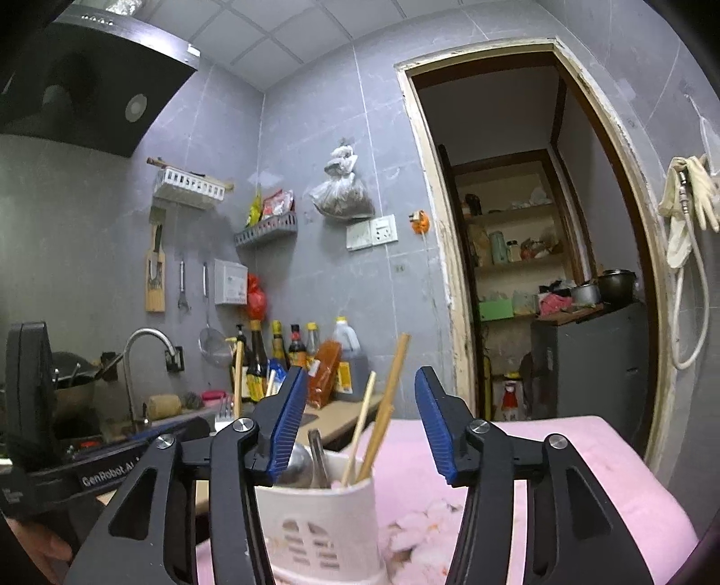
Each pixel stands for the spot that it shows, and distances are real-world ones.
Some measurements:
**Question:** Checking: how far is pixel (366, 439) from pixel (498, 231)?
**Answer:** 1.887 m or so.

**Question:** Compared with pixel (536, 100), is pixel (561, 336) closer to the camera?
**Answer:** Yes.

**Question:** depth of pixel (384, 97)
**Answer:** Pixel (384, 97) sits about 0.855 m away.

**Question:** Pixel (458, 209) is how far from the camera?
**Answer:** I'd estimate 1.522 m.

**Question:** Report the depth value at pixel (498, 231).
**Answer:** Estimated at 1.842 m.

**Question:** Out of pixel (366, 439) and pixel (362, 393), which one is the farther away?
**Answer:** Pixel (362, 393) lies farther out.

